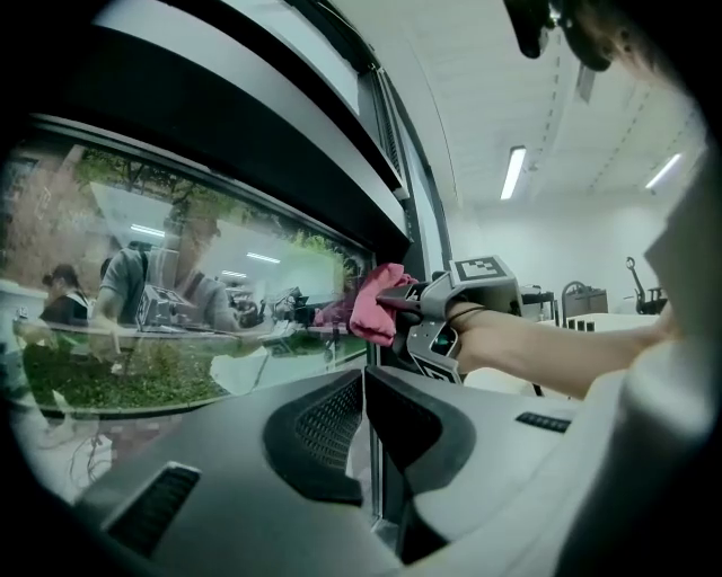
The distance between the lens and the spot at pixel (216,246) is 126 millimeters.
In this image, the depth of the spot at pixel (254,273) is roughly 161 millimeters.
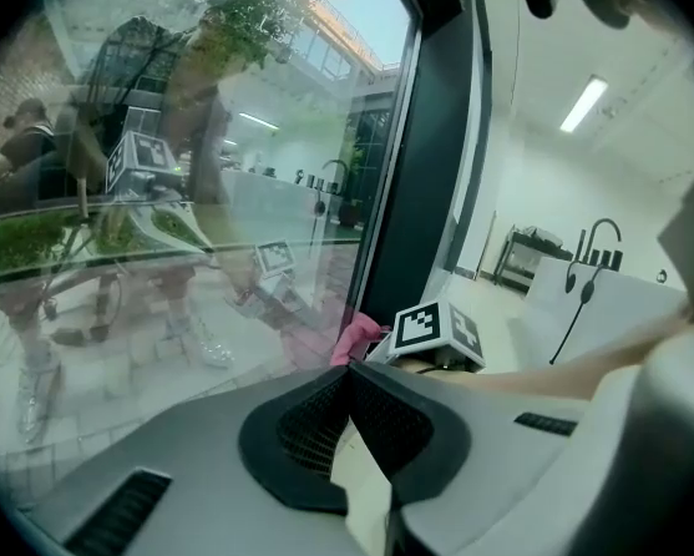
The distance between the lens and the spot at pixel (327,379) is 88 millimeters.
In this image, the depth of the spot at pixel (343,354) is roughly 297 millimeters.
